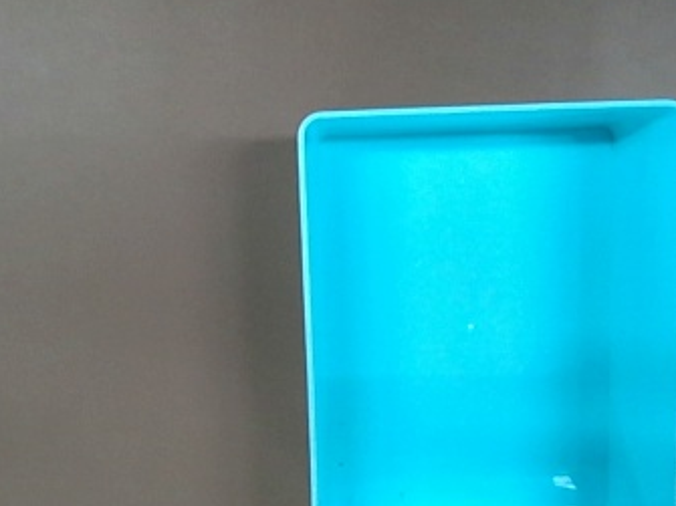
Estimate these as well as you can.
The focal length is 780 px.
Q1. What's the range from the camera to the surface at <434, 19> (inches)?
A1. 22.3 inches

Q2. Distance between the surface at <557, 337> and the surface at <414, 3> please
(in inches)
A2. 10.6 inches

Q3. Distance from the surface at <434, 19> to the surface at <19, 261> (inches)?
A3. 13.9 inches

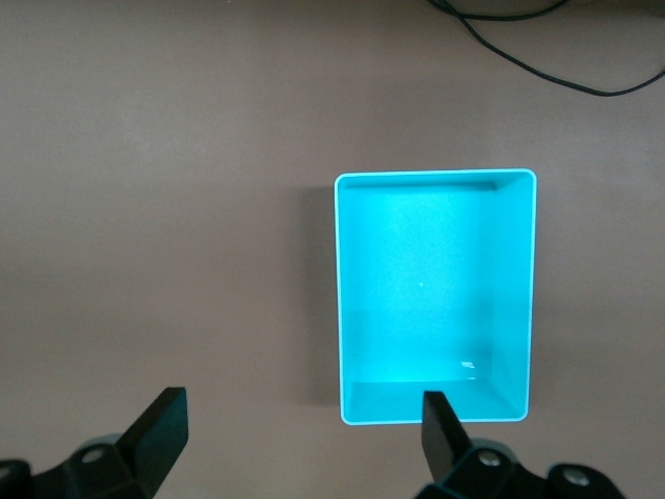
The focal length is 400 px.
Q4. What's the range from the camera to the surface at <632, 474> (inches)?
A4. 24.4 inches

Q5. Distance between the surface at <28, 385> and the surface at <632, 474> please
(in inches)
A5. 37.1 inches

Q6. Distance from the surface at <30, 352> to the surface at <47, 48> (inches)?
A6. 17.4 inches

